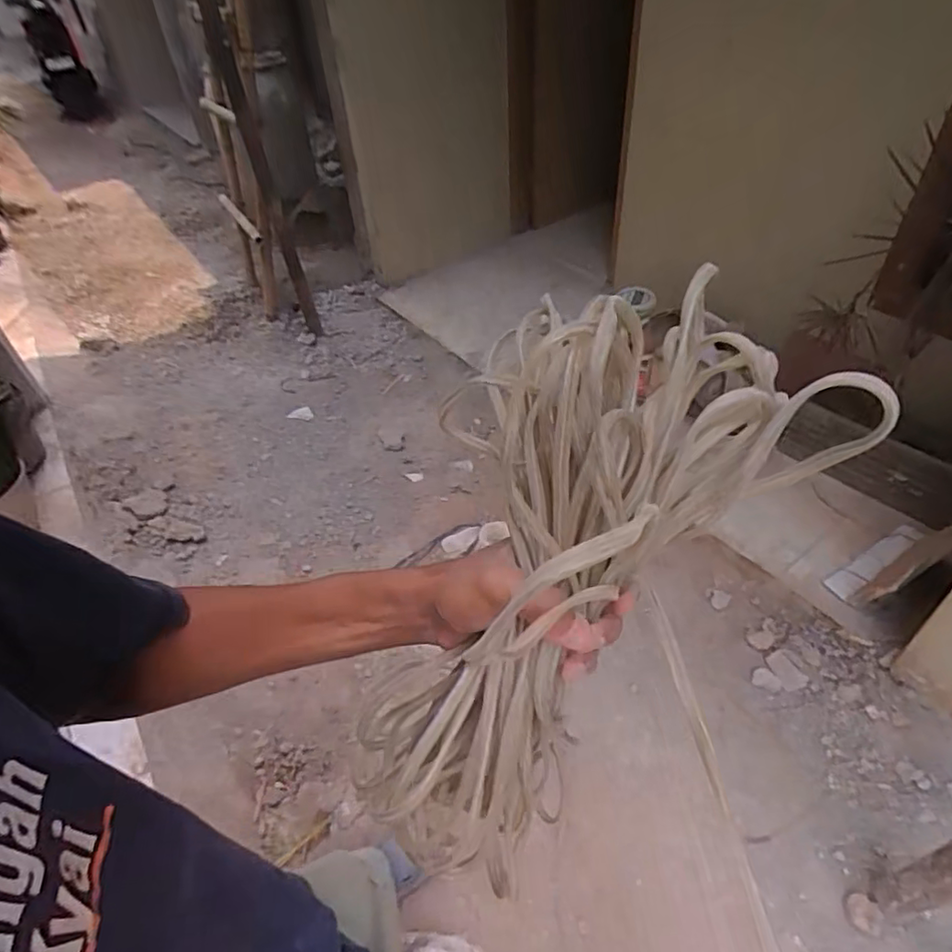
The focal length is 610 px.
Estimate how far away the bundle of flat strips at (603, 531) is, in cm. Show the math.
Edges: (850, 373), (433, 869)
True size ≈ 35.7 cm
Apparent size = √((850 − 433)² + (869 − 373)²) = 648 px
Depth = focal length × true size / apparent size = 610 × 35.7 / 648 = 33.6 cm
